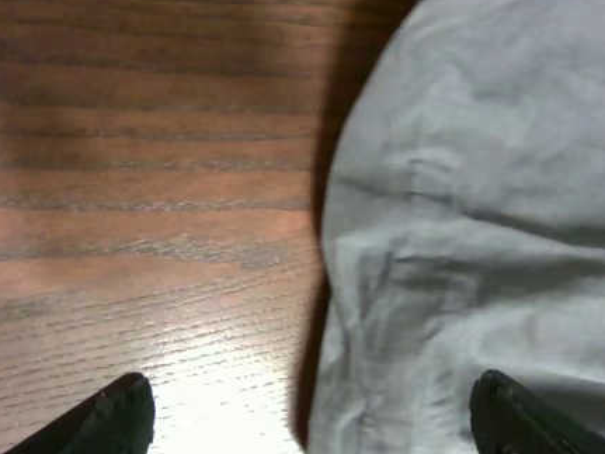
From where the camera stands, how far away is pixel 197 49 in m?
0.157

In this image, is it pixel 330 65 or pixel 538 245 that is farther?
pixel 538 245

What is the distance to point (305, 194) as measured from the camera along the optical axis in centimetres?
17.7

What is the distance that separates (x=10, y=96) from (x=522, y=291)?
0.711 feet

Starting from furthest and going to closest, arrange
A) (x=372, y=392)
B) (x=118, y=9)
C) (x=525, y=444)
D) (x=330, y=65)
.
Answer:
(x=372, y=392)
(x=330, y=65)
(x=118, y=9)
(x=525, y=444)

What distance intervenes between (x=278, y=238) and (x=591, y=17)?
179 millimetres

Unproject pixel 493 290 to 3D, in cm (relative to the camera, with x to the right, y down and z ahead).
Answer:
(8.8, 2.9, 20.6)

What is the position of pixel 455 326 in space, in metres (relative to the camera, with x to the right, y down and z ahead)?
(0.068, 0.045, 0.201)

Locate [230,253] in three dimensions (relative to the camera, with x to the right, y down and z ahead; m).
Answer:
(-0.026, 0.010, 0.170)

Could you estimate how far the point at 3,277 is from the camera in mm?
146

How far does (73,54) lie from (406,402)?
18.4 centimetres

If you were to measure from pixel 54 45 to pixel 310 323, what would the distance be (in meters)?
0.131

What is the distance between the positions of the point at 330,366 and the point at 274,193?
2.99 inches

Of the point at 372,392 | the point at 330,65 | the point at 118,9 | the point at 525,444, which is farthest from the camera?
the point at 372,392

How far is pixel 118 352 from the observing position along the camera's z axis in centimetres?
16.1

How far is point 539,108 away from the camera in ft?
0.686

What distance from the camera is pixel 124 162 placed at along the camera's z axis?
154 mm

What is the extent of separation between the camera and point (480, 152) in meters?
0.202

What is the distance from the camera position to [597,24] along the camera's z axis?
0.210 meters

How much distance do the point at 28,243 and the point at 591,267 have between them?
0.246 m

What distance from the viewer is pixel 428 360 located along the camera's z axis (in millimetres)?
198

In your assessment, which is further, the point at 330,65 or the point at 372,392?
the point at 372,392

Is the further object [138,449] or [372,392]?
[372,392]
